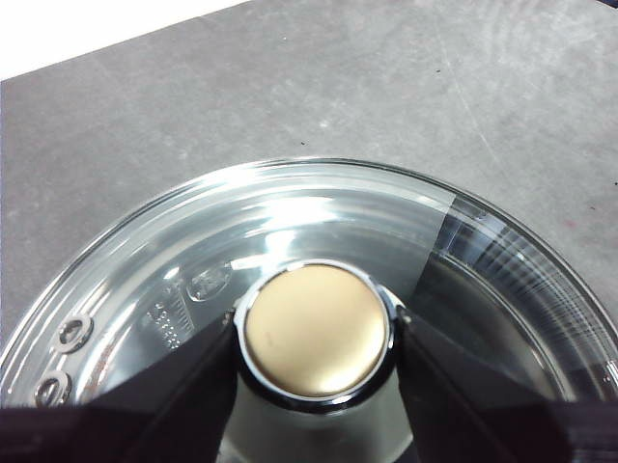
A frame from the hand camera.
Would you say the point at 486,30 sits under 0.87 meters away from the camera? (yes/no) yes
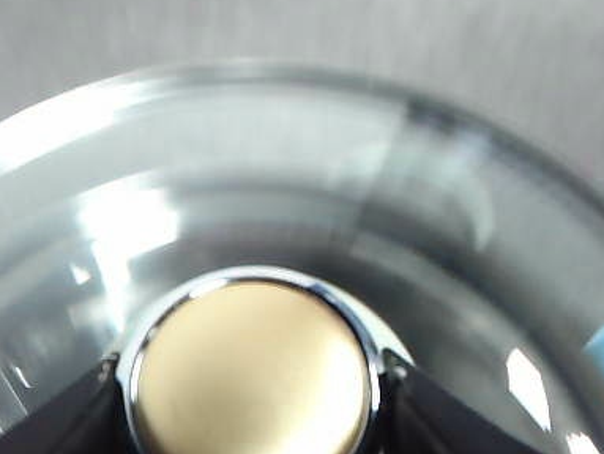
Would you say the point at 344,382 sits under 0.05 meters away from the camera? (yes/no) no
